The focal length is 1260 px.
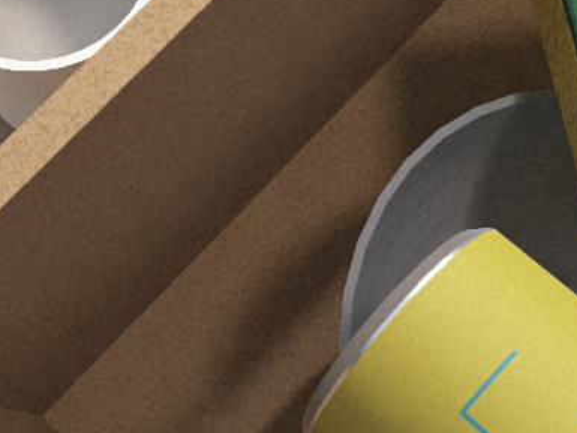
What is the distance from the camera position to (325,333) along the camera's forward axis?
45.8cm

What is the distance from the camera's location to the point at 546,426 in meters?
0.28

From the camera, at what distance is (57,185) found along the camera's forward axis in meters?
0.26

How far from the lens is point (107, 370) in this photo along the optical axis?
1.491 ft

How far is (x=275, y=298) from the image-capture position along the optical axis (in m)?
0.46

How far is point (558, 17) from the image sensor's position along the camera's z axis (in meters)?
0.38

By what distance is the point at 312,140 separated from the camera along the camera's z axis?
472mm

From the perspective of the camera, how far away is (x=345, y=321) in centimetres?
35.7
